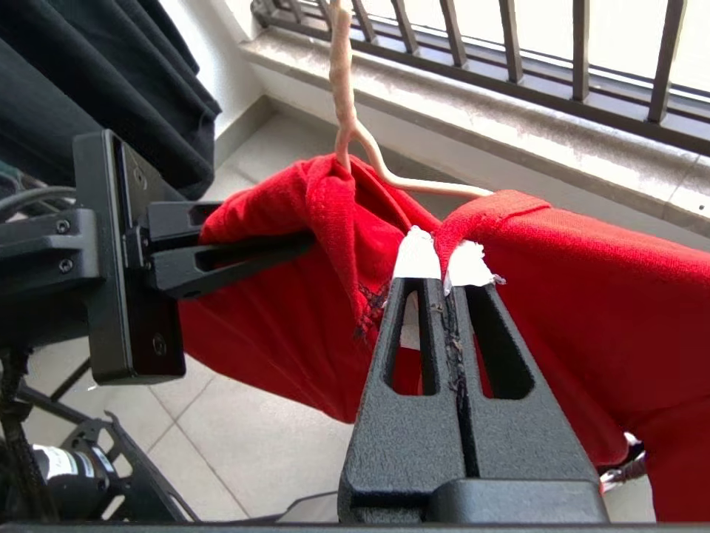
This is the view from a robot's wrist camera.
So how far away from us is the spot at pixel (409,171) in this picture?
1.272 m
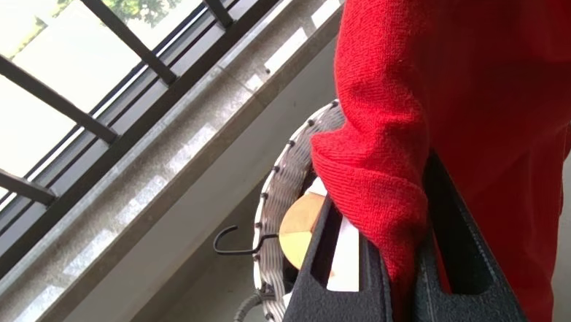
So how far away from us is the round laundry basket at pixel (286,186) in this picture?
0.662 m
